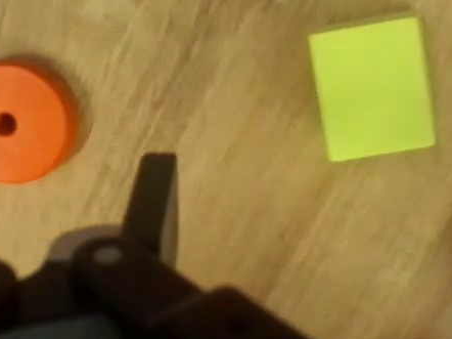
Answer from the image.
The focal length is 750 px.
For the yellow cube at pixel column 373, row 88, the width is 2.9 cm.
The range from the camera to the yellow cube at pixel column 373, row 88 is 19.2 cm.
